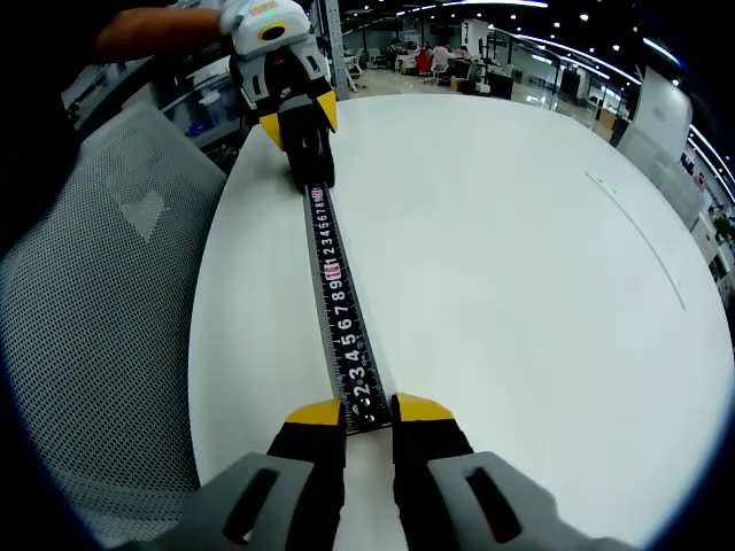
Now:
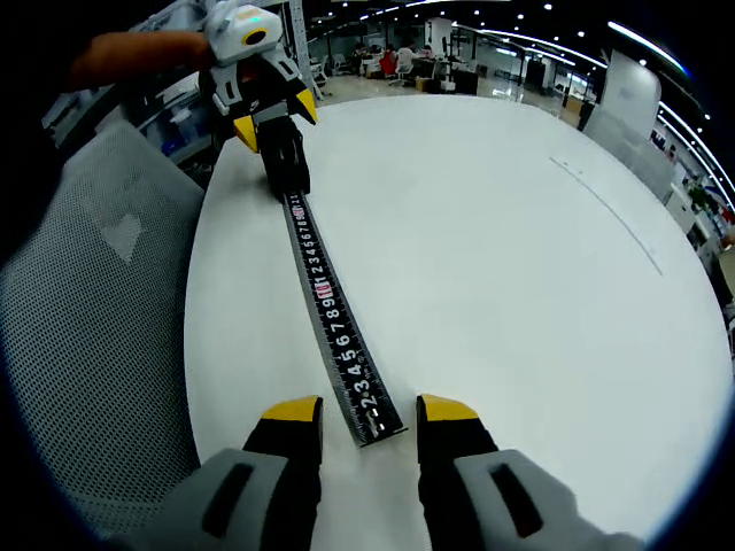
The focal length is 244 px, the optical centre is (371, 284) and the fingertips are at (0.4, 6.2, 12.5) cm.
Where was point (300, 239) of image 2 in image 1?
[316, 226]
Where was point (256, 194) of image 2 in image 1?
[278, 184]
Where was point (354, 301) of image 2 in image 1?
[362, 287]
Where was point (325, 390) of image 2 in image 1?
[322, 378]
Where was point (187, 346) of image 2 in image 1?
[194, 330]
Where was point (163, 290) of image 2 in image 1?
[178, 270]
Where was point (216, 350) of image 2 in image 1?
[222, 341]
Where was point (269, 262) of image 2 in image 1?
[284, 255]
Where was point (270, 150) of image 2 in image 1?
[293, 140]
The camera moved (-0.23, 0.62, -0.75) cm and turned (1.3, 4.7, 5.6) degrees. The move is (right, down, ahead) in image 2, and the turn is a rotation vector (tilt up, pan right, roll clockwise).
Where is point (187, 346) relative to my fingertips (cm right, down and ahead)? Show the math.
Match in image 1: (194, 330)
Lens distortion: too large to triangulate
Estimated depth ≈ 15.4 cm
Right of the camera ≈ -15.2 cm
Down from the camera ≈ 5.1 cm
From the fingertips = (right, down, depth) - fingertips = (-15.2, 5.1, 15.4) - (0.4, 6.2, 12.5) = (-15.6, -1.1, 2.9) cm
If I closed now, would that point be between the fingertips? no
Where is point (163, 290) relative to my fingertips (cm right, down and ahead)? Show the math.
Match in image 1: (178, 270)
Lens distortion: too large to triangulate
Estimated depth ≈ 17.8 cm
Right of the camera ≈ -20.9 cm
Down from the camera ≈ 0.7 cm
From the fingertips = (right, down, depth) - fingertips = (-20.9, 0.7, 17.8) - (0.4, 6.2, 12.5) = (-21.3, -5.5, 5.3) cm
If I closed now, would that point be between the fingertips? no
